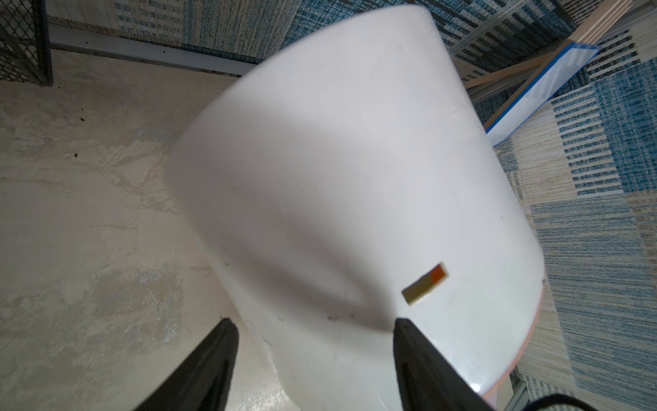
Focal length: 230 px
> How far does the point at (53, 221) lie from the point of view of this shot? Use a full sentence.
Seen from the camera, the point at (53, 221) lies at a depth of 8.2 inches.
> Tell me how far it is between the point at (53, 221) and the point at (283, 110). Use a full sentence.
The point at (53, 221) and the point at (283, 110) sit about 10.4 inches from each other.
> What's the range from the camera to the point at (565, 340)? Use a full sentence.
The camera's distance to the point at (565, 340) comes out to 21.1 inches.
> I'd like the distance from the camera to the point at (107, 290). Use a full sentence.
From where the picture was taken, the point at (107, 290) is about 8.7 inches away.
